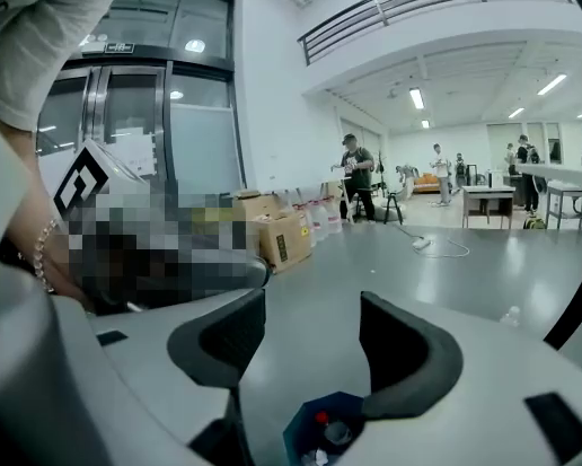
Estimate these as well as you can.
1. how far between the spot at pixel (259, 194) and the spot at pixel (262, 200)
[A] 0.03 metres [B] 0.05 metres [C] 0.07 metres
C
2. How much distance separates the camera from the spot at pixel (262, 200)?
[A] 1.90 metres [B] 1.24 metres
A
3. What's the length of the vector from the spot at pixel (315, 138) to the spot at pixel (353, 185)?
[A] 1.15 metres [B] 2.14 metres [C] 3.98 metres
A
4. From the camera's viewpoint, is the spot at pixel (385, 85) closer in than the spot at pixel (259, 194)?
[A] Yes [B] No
B
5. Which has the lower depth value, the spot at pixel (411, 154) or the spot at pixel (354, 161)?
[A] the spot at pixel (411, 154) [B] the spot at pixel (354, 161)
B
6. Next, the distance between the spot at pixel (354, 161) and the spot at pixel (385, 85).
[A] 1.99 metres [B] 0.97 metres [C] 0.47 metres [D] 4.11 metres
A
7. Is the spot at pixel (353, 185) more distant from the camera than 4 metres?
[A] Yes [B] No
B
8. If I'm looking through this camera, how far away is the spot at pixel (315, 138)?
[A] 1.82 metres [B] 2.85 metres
B
